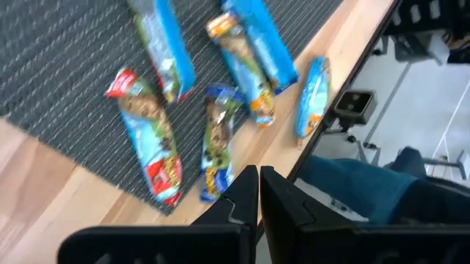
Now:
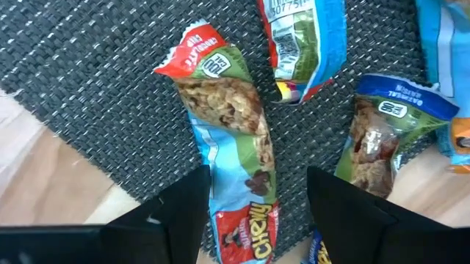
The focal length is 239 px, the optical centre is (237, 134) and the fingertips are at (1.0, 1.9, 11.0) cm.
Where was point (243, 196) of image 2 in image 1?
[158, 153]
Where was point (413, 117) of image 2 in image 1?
[230, 102]
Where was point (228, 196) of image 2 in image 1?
[150, 155]
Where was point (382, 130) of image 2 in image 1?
[219, 110]
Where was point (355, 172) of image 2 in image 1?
[212, 133]
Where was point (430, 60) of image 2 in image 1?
[234, 77]
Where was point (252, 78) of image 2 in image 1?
[154, 93]
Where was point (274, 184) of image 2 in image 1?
[174, 145]
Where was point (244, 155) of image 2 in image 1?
[155, 130]
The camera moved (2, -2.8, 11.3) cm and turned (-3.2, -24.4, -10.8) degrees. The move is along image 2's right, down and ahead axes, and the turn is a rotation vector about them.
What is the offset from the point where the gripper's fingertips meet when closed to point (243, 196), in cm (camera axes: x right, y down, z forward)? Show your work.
In image 1: (158, 153)
Lens distortion: small
With the camera's turn undone = (158, 153) rotated by (3.2, 24.4, 10.8) degrees = (261, 134)
Shift in y = 134 - 196 = -62 px
Pixels from centre = 134 - 134 = 0 px
Depth = (focal length * move down - pixels from centre * move ahead) / shift = (239 * (-2.8) - 0 * 11.3) / (-62) = (-669.2 - 0) / (-62) = -669.2 / (-62) = 10.8 cm
Right of the camera = (x - centre x) * depth / focal length = (243 - 237) * 10.8 / 239 = 0.3 cm
Down from the camera = (y - centre y) * depth / focal length = (196 - 134) * 10.8 / 239 = 2.8 cm
From the fingertips = (right, down, depth) - fingertips = (0.3, 2.8, 10.8) - (1.0, 1.9, 11.0) = (-0.7, 0.9, -0.2) cm
If I closed now, would that point be between the fingertips? yes
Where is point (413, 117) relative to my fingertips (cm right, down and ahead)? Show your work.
In image 1: (230, 102)
Lens distortion: small
With the camera's turn undone = (230, 102) rotated by (3.2, 24.4, 10.8) degrees = (345, 94)
Shift in x = 345 - 413 = -68 px
Pixels from centre = 345 - 237 = 108 px
Depth = (focal length * move right - pixels from centre * move ahead) / shift = (239 * 2 - 108 * 11.3) / (-68) = (478 - 1220.4) / (-68) = -742.4 / (-68) = 10.9 cm
Right of the camera ~ 8.2 cm
Down from the camera ~ -0.8 cm
From the fingertips = (right, down, depth) - fingertips = (8.2, -0.8, 10.9) - (1.0, 1.9, 11.0) = (7.2, -2.7, -0.1) cm
If I closed now, would that point be between the fingertips? no
